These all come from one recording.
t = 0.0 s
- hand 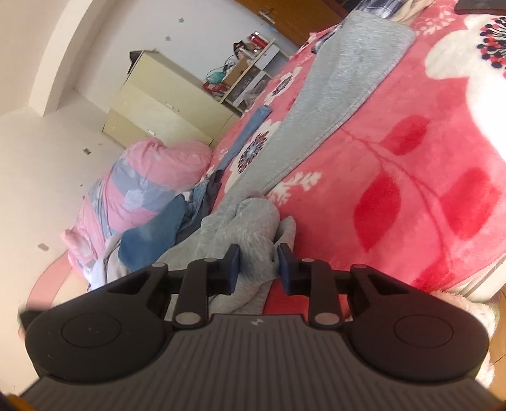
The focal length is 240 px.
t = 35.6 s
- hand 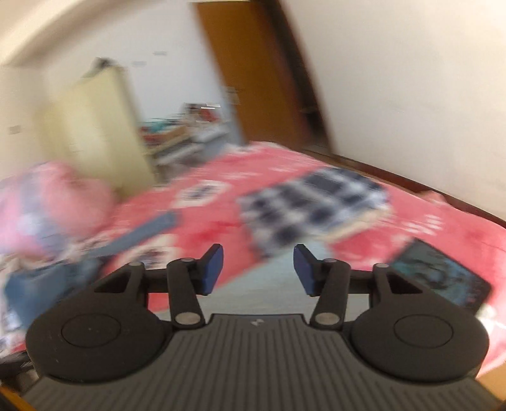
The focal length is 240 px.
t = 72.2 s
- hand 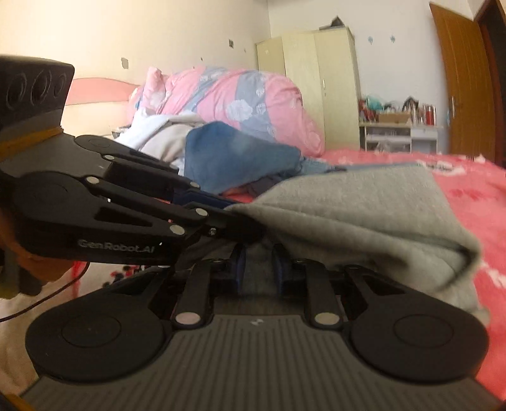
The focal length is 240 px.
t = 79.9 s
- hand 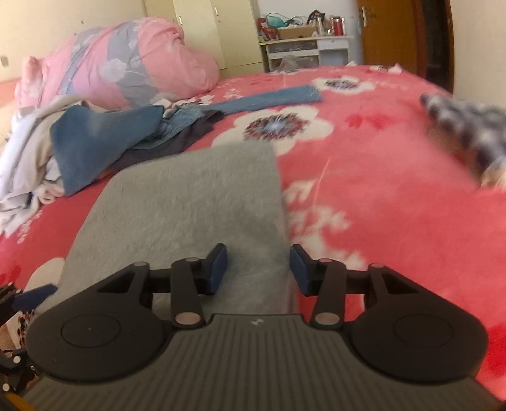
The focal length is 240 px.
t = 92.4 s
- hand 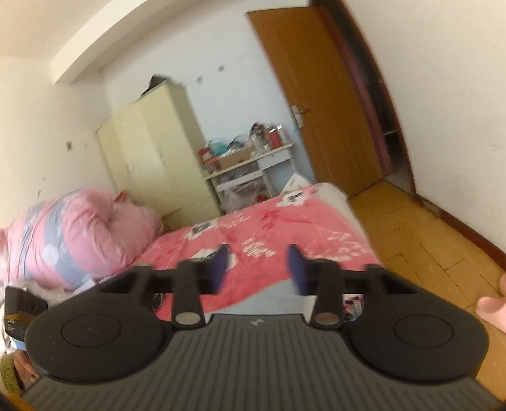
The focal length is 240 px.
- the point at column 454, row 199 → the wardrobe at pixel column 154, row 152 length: 2705 mm
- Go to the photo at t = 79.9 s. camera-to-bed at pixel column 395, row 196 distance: 246 mm
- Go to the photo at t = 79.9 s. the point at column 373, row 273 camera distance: 80 mm
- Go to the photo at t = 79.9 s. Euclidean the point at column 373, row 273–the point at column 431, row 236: 165 mm
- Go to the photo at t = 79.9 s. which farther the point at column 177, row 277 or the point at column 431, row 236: The point at column 431, row 236
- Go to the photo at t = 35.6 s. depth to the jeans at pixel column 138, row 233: 769 mm
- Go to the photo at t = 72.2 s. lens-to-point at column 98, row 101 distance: 1063 mm
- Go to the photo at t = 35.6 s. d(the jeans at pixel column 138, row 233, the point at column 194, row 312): 817 mm
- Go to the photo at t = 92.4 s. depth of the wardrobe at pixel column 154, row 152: 2379 mm
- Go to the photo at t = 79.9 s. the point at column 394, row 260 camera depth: 180 mm
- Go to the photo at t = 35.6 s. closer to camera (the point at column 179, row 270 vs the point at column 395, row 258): The point at column 179, row 270
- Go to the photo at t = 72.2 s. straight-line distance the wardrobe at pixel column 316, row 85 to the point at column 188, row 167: 2320 mm
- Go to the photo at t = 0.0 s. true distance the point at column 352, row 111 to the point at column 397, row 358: 261 mm
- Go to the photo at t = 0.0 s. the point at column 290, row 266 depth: 108 mm
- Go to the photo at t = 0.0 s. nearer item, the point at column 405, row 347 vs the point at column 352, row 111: The point at column 405, row 347
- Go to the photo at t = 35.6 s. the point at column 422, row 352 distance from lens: 41 mm
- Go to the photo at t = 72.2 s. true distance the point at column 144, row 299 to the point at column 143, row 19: 2006 mm
